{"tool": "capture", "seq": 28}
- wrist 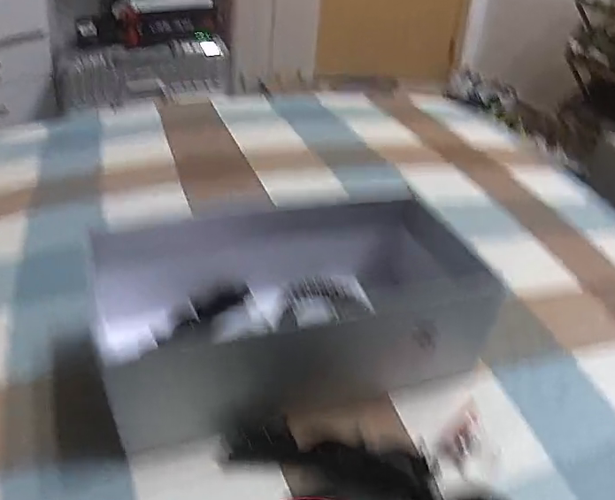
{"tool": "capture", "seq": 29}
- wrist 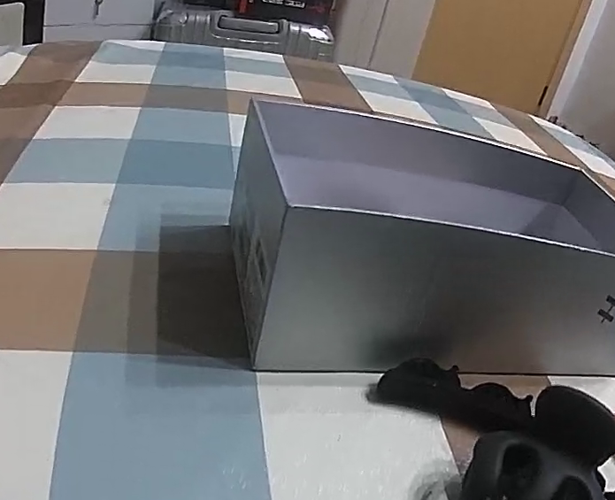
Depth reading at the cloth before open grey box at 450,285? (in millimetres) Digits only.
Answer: 176
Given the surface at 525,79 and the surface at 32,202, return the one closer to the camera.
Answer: surface at 32,202
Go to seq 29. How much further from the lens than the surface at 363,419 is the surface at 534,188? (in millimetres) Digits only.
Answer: 102
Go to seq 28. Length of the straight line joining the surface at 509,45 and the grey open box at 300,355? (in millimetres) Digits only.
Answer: 2422
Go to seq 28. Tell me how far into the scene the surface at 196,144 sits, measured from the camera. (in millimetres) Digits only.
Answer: 514
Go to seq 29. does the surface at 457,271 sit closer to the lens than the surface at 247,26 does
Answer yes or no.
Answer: Yes.
